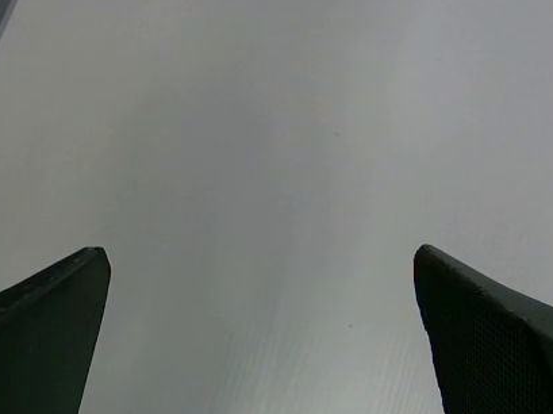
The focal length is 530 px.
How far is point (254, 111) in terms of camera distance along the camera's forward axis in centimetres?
40.8

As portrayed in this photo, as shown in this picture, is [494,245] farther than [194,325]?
Yes

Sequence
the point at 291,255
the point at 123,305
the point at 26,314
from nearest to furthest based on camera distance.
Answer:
the point at 26,314 < the point at 123,305 < the point at 291,255

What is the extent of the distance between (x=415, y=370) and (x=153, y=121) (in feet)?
0.88

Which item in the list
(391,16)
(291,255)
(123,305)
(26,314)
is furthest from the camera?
(391,16)

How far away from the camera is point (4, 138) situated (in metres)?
0.38

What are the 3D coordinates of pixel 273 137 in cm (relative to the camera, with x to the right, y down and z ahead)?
(-0.2, -5.4, 40.7)

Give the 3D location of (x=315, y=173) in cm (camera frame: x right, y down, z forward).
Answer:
(3.0, -2.5, 40.6)

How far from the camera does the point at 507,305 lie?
0.331ft

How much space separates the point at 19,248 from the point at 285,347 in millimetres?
202

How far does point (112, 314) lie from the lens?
1.205 feet

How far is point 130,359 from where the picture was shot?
364 mm

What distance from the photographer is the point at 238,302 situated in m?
0.38

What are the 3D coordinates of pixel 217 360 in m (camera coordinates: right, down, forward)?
(-0.042, 0.108, 0.372)

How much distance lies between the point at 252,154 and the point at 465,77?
0.19 metres

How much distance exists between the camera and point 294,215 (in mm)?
398

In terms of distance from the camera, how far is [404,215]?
411 millimetres

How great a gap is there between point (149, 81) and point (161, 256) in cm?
13.4

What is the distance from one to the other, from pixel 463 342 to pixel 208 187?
0.29 meters

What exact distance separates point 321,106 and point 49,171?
0.694 feet

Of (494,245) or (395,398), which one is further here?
(494,245)

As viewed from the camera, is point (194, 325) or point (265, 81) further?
point (265, 81)

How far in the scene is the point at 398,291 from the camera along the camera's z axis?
400 millimetres
